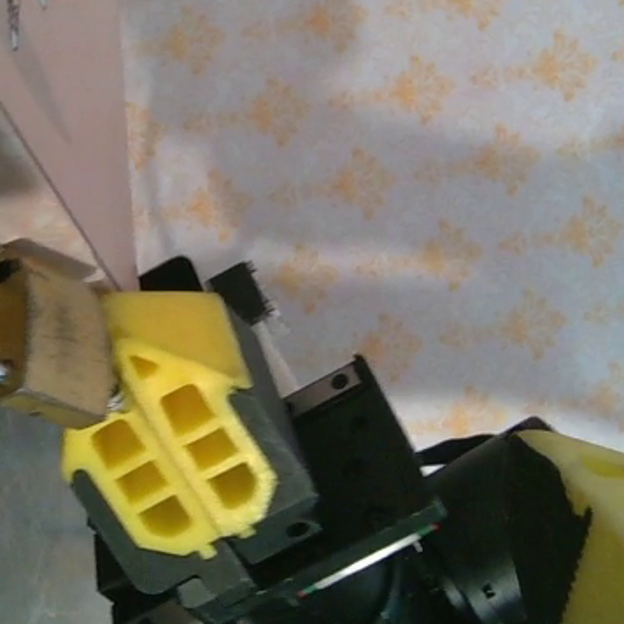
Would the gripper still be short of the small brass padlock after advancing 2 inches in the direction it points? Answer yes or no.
no

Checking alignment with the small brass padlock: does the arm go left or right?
left

